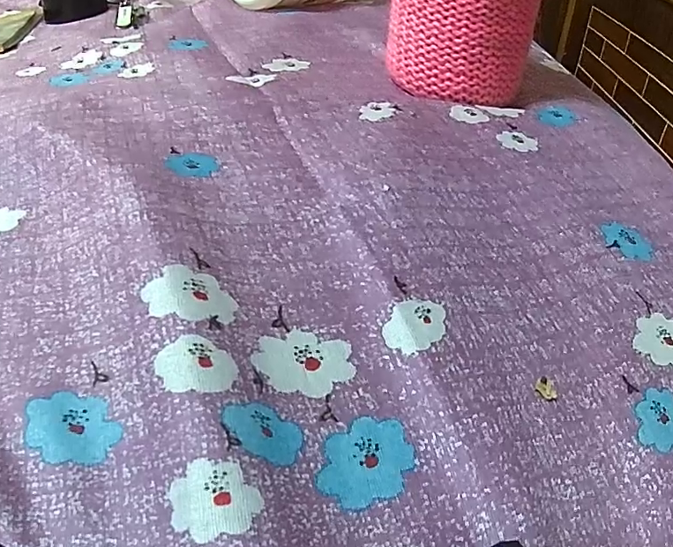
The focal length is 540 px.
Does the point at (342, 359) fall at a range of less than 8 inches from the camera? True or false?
true
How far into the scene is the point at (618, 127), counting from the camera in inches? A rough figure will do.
The camera is 11 inches from the point at (618, 127).
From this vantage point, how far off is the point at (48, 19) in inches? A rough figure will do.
It's about 15 inches away.
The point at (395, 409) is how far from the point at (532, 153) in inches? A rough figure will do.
That's roughly 6 inches.
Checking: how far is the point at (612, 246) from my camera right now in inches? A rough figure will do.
I'd estimate 8 inches.
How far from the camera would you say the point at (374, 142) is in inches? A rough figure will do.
Somewhere near 9 inches.
